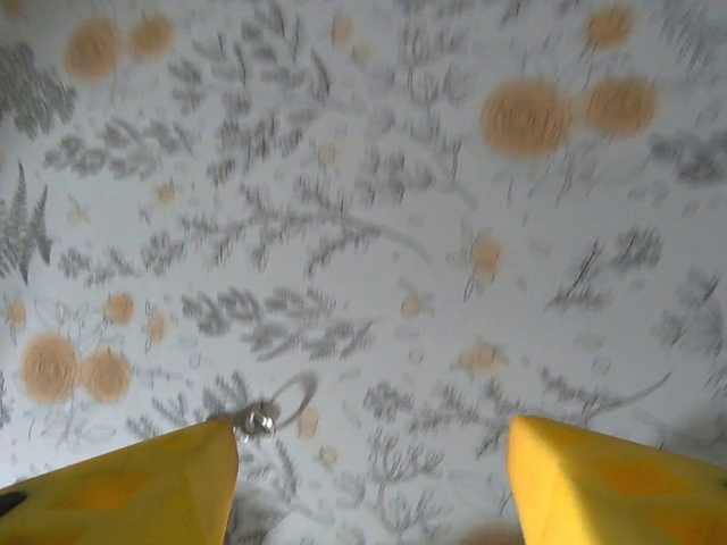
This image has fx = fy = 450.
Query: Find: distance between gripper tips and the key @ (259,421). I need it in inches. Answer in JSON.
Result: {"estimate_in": 5.6}
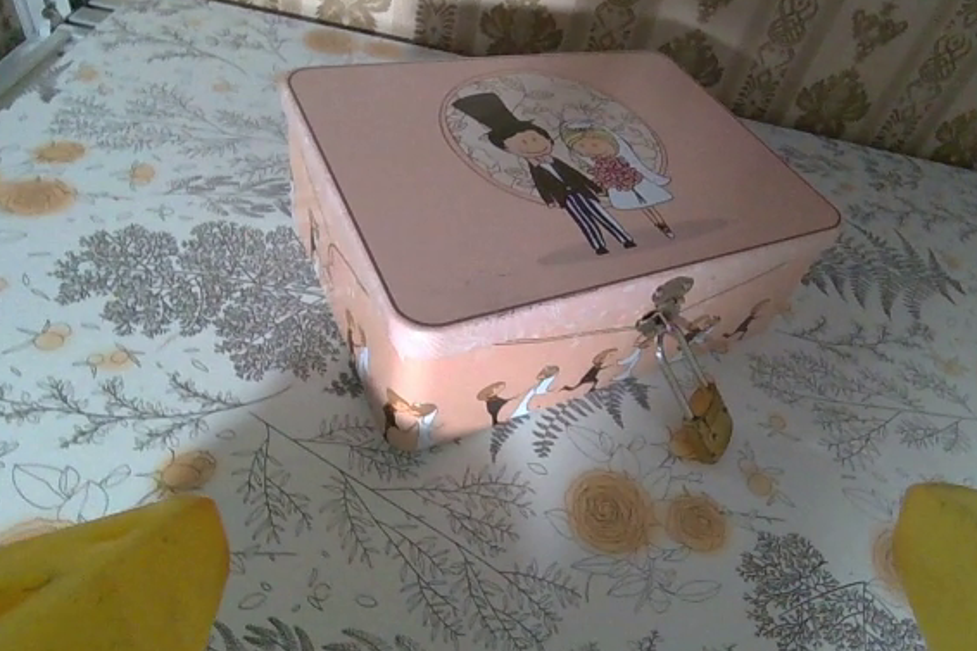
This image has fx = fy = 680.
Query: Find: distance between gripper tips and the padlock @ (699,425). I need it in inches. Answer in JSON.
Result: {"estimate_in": 9.4}
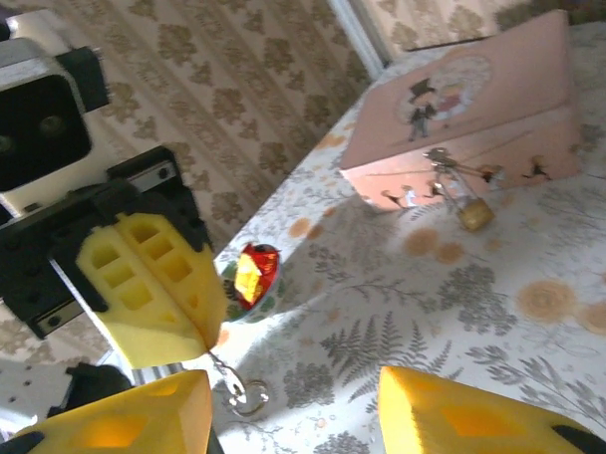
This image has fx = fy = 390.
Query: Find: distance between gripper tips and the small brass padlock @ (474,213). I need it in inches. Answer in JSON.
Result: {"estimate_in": 14.1}
